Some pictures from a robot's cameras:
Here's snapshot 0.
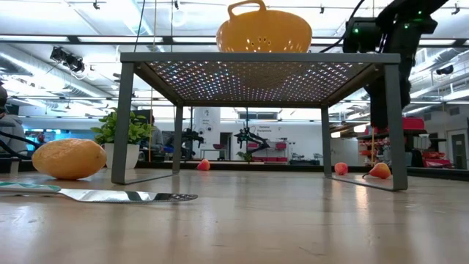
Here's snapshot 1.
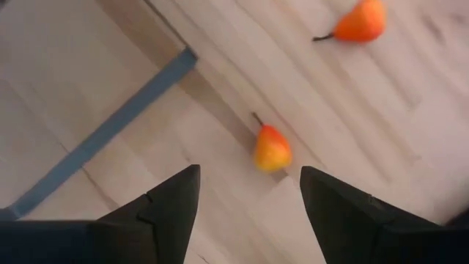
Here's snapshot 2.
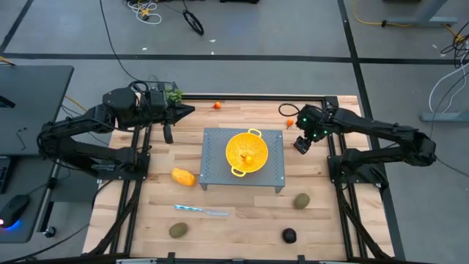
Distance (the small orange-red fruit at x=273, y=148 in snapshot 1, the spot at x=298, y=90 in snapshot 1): 5.5 centimetres
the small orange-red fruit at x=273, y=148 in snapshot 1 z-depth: 18.6 centimetres
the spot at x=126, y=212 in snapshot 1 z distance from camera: 6.3 centimetres
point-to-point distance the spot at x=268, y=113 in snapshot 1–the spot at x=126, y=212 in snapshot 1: 15.8 centimetres
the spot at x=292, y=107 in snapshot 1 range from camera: 20.2 centimetres
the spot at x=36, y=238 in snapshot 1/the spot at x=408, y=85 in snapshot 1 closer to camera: the spot at x=36, y=238 in snapshot 1
